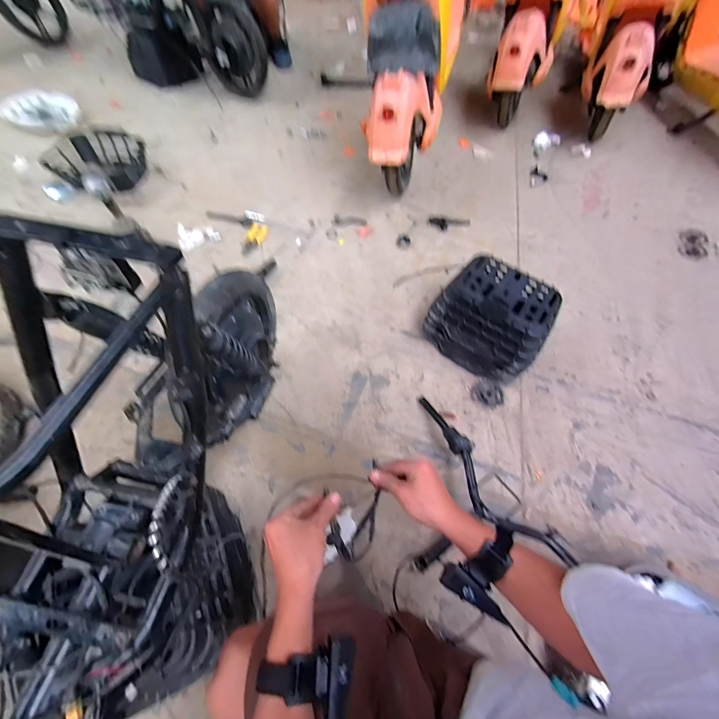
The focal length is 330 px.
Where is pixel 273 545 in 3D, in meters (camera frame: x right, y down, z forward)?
(-0.101, 0.219, 0.387)

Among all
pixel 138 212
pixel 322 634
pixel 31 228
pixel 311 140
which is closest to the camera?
pixel 31 228

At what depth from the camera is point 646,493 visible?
0.84 m

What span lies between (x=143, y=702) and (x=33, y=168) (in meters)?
1.90

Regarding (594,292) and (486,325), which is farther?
(594,292)

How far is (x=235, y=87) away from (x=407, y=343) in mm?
1711

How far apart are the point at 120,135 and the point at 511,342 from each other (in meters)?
1.70

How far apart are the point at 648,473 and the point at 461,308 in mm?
658

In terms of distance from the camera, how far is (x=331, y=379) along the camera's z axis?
94.5 cm

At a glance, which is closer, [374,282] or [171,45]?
[374,282]

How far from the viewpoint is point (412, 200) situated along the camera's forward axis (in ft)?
4.48

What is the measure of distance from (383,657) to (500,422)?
0.65 m

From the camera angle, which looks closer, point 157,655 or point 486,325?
point 157,655

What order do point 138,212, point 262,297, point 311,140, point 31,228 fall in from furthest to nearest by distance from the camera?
point 311,140, point 138,212, point 262,297, point 31,228

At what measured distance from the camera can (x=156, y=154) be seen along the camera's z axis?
1418mm

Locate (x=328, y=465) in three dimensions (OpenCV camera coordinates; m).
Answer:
(-0.079, 0.269, 0.831)

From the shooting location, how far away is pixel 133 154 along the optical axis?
134.9cm

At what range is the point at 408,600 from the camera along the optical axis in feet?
2.26

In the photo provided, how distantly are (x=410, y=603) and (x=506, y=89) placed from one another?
194.3cm

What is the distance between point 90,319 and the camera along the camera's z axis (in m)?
0.47

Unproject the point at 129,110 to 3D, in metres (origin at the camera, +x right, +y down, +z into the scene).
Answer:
(-1.114, -1.208, 1.594)

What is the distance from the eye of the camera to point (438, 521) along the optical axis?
42.8 centimetres

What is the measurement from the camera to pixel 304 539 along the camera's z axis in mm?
391
